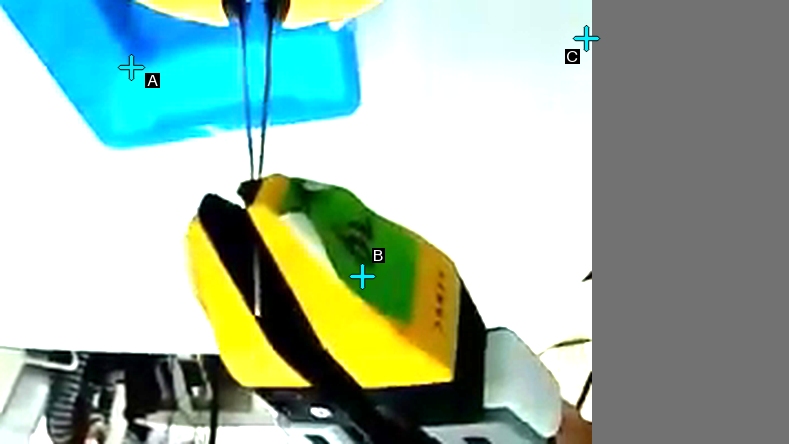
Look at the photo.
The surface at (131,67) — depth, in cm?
The surface at (131,67) is at a depth of 21.9 cm.
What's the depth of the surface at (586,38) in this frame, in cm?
Judging by eye, the surface at (586,38) is 20.8 cm from the camera.
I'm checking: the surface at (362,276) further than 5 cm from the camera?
Yep
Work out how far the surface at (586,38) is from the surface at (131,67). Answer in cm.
The estimated distance from the surface at (131,67) to the surface at (586,38) is 24.4 cm.
